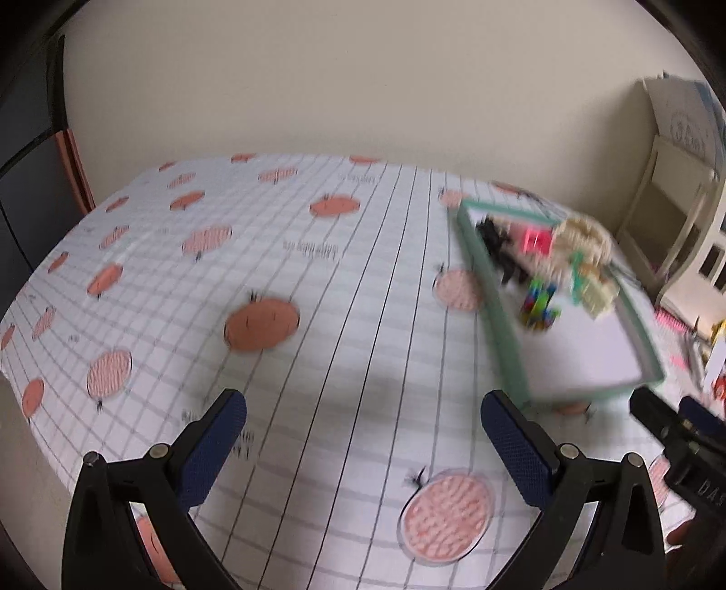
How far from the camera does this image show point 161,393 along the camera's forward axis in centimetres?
18.5

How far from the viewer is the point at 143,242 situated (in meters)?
0.325

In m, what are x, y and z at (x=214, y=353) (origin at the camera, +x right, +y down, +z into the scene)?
(-0.126, 0.035, 0.214)

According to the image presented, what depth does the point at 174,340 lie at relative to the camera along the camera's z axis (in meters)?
0.220

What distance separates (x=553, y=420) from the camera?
18.0 centimetres

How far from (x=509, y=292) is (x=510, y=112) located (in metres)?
0.420

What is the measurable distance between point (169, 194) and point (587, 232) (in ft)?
2.365

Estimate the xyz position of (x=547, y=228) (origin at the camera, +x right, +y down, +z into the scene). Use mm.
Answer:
(293, -133, 355)

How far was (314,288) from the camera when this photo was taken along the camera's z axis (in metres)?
0.266

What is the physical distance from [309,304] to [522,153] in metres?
0.540

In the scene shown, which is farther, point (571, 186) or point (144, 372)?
point (571, 186)

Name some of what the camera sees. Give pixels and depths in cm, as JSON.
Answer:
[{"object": "green-rimmed tray", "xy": [499, 326], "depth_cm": 22.6}]

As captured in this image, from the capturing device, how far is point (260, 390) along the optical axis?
19.6cm

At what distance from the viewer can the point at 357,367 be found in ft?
0.699

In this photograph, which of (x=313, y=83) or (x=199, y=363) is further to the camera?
(x=313, y=83)

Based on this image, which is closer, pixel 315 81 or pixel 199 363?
pixel 199 363

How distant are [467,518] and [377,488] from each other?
0.217 feet

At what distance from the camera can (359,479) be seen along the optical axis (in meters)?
0.158
